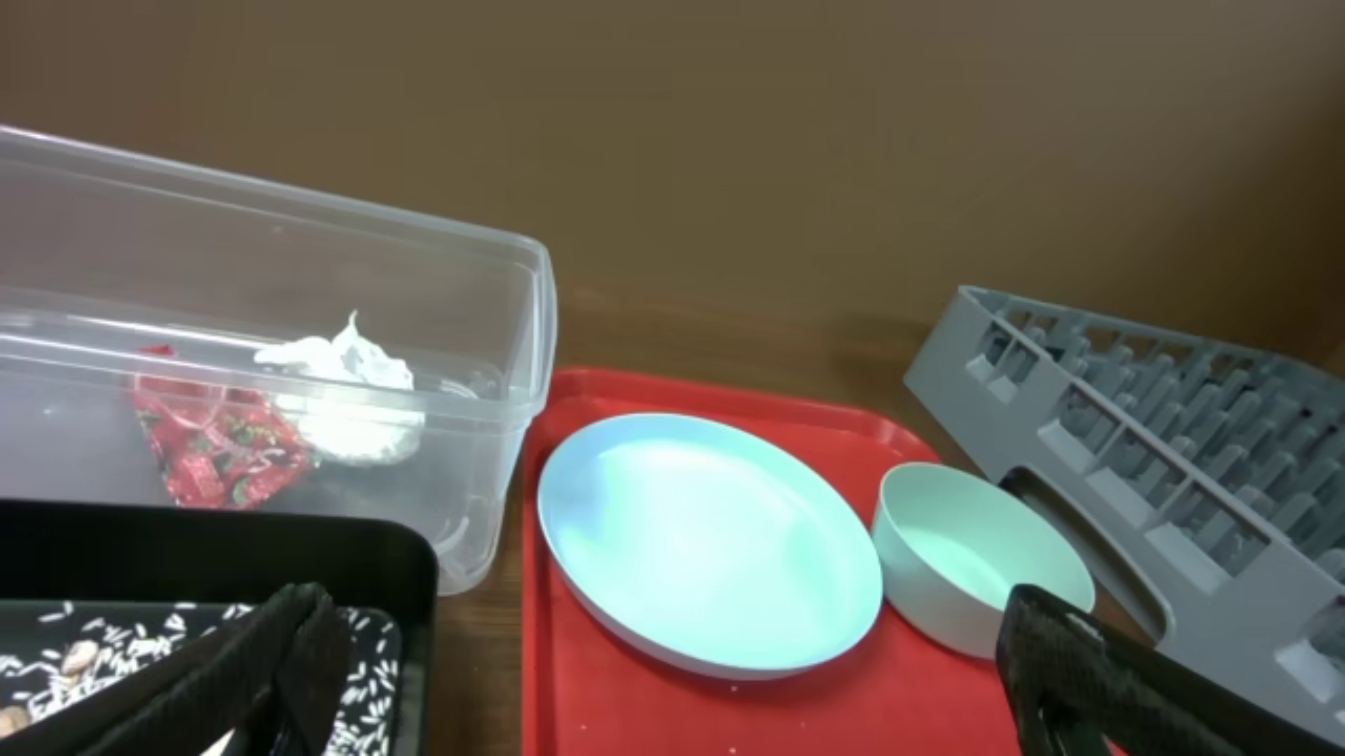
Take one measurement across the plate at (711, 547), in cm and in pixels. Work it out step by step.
Actual span ≈ 18.2 cm
Edges: (545, 466), (868, 628)
Span in pixels = √((868 − 545)² + (628 − 466)²) = 361 px
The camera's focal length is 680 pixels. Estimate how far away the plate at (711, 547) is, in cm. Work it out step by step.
Depth = focal length × actual span ÷ span in pixels = 680 × 18.2 ÷ 361 = 34.3 cm
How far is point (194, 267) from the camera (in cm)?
37.2
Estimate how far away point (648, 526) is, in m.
0.367
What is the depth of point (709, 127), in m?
0.568
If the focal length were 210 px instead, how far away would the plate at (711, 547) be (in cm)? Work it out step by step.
Depth = focal length × actual span ÷ span in pixels = 210 × 18.2 ÷ 361 = 10.6 cm
